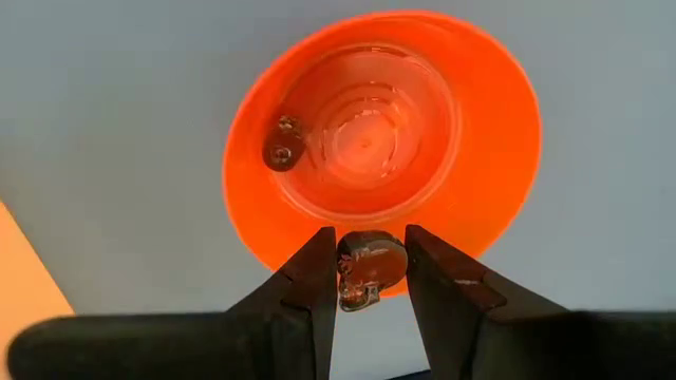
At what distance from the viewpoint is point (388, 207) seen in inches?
7.15

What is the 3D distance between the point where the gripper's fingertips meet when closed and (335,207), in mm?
69

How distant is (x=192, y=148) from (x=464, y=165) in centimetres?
12.8

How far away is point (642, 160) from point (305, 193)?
18.9cm

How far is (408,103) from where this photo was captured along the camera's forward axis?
156 millimetres

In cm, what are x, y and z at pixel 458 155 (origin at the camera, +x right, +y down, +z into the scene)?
(6.0, -1.6, 16.8)

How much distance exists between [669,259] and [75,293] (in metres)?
0.376

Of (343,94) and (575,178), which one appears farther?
(575,178)

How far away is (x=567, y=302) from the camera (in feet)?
0.800

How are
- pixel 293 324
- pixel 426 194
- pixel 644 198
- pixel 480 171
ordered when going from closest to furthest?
pixel 293 324, pixel 480 171, pixel 426 194, pixel 644 198

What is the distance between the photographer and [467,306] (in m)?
0.065

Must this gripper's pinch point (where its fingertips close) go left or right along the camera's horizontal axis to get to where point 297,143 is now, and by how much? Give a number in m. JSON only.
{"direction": "left", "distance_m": 0.027}

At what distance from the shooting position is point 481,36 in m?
0.104

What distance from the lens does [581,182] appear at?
0.193 meters

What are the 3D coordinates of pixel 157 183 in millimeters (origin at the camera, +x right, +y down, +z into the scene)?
(-85, -3, 162)

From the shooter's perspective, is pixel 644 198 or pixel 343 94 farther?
pixel 644 198

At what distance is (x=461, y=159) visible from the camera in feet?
0.550

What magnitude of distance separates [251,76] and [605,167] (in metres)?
0.195

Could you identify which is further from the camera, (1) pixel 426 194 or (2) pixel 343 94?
(1) pixel 426 194

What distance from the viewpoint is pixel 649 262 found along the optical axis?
234 millimetres

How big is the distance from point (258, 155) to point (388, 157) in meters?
0.063

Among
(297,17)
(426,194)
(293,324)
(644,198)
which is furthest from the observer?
(644,198)

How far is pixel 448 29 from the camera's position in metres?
0.107

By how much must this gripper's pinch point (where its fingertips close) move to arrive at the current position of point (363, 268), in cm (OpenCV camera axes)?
(-0.3, 0.4, -1.3)

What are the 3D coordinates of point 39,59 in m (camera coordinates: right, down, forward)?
(-0.115, -0.050, 0.131)

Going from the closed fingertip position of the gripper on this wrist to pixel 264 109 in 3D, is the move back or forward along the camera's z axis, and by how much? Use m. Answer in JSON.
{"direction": "forward", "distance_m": 0.025}

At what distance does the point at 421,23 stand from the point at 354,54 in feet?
0.133
